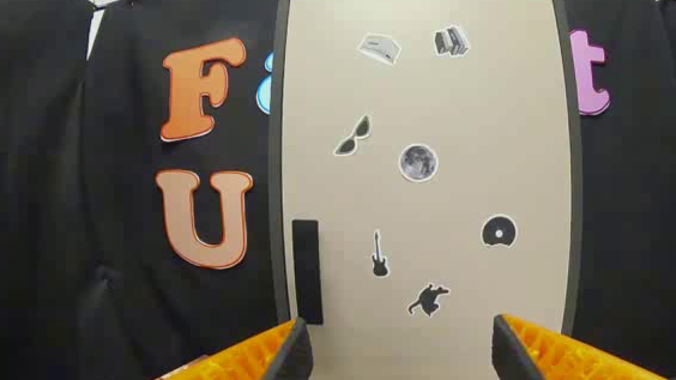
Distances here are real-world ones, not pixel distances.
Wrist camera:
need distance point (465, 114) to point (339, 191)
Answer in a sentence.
Between point (465, 114) and point (339, 191), the distance is 18.2 centimetres.

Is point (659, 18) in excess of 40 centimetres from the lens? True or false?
True.

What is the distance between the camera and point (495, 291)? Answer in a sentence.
The camera is separated from point (495, 291) by 44.0 centimetres.

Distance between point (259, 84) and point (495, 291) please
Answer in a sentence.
The vector from point (259, 84) to point (495, 291) has a length of 84.3 centimetres.

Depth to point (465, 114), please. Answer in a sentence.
The image puts point (465, 114) at a depth of 43.8 centimetres.

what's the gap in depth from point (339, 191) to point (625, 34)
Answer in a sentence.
The difference in camera distance, point (625, 34) minus point (339, 191), is 43.4 centimetres.

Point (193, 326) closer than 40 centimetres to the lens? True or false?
False.

